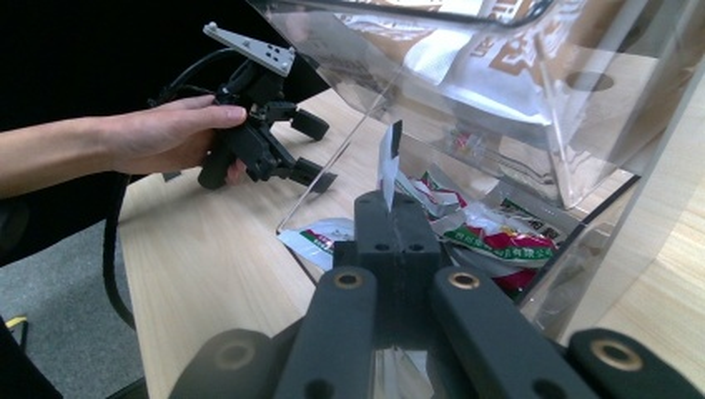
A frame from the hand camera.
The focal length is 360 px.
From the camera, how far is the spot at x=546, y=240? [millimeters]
158 mm
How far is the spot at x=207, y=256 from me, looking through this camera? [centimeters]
32.1 cm
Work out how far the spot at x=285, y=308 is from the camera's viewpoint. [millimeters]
265 mm
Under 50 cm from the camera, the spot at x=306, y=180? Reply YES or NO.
YES
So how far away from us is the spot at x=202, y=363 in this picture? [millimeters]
53 mm
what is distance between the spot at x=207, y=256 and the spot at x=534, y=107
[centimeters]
30.1 cm
